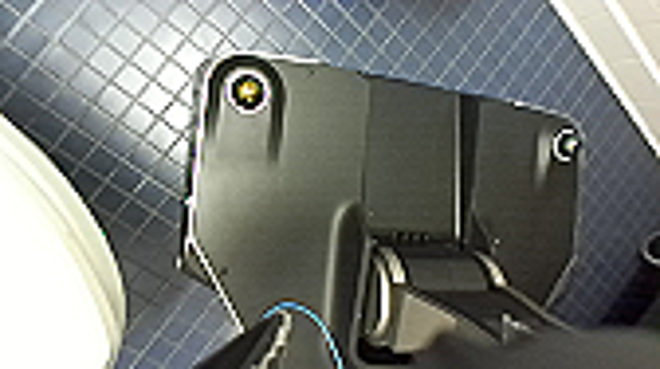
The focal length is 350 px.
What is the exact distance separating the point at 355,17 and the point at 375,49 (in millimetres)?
78

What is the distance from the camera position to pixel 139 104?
672mm

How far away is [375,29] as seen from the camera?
77.8 centimetres

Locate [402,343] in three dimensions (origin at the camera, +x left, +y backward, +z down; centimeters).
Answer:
(-9.0, -40.9, 17.5)

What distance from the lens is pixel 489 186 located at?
572mm

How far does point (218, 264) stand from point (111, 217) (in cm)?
37.0

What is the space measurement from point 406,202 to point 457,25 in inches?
20.81

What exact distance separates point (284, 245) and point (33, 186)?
278 millimetres

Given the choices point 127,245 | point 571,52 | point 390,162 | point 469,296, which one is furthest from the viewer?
point 571,52

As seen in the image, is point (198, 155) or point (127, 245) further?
point (127, 245)

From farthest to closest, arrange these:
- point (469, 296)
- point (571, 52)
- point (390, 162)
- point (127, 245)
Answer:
point (571, 52), point (127, 245), point (390, 162), point (469, 296)

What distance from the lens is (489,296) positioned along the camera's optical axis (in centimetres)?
43.7

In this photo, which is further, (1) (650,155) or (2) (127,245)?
(1) (650,155)

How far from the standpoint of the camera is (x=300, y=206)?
485 mm

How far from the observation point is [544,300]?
0.619m

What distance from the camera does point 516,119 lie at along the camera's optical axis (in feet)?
1.902

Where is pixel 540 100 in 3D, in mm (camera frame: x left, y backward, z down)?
(-571, -930, -249)

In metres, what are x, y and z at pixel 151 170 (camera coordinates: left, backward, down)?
(0.344, -0.695, -0.045)

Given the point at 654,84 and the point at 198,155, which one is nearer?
the point at 198,155

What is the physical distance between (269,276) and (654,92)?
1.017m

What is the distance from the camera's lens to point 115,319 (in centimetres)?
30.9

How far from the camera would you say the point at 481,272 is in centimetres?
47.2

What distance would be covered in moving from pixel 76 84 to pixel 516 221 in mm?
816
